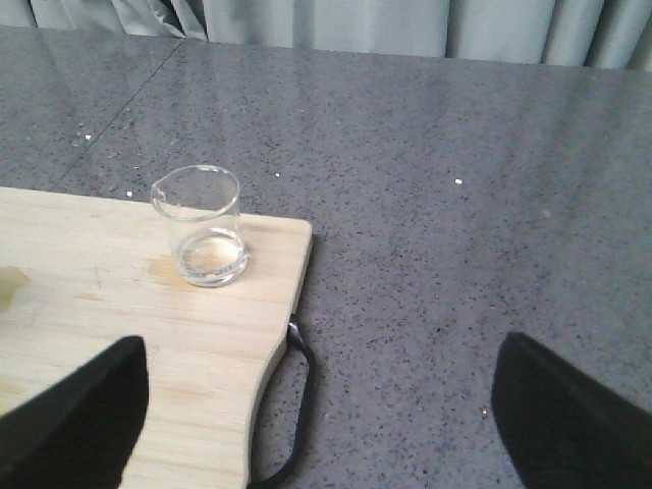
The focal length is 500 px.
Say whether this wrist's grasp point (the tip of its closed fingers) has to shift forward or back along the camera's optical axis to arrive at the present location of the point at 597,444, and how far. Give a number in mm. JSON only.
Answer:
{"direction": "back", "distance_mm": 45}

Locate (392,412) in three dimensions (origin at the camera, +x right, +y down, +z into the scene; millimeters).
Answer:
(33, 95, 266)

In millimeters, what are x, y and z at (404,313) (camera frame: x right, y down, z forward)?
(47, 50, 314)

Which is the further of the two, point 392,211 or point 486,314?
point 392,211

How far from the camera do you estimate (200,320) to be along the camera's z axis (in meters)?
0.29

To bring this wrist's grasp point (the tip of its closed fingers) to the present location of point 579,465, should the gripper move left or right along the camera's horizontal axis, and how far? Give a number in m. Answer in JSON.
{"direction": "right", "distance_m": 0.035}

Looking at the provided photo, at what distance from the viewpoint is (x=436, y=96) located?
0.52 m

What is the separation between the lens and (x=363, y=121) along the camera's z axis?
0.48 metres

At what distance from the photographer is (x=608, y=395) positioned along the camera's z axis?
0.08m

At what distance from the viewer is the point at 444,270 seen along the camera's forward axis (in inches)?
13.44

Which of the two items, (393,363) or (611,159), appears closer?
(393,363)

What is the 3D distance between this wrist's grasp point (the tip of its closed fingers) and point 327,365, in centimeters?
17.4

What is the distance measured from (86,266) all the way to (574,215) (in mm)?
350

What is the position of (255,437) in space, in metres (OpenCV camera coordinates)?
(-0.038, 0.104, 0.255)

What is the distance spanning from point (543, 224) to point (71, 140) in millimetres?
408

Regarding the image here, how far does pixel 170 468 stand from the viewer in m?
0.23

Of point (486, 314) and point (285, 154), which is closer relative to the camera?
point (486, 314)

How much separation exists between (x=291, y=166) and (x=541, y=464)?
36.4 centimetres

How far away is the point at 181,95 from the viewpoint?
518 millimetres

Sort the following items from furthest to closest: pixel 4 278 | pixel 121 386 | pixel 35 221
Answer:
pixel 35 221 → pixel 4 278 → pixel 121 386

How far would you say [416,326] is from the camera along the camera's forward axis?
307 mm

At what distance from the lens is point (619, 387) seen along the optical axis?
10.96 inches

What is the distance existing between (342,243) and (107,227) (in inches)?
6.41

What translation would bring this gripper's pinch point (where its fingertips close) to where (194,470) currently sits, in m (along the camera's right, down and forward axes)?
(-0.062, 0.074, 0.108)

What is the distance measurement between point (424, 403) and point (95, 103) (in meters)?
0.43

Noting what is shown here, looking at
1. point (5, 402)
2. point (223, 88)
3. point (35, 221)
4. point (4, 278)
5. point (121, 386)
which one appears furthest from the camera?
point (223, 88)

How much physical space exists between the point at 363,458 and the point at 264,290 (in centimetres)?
11.0
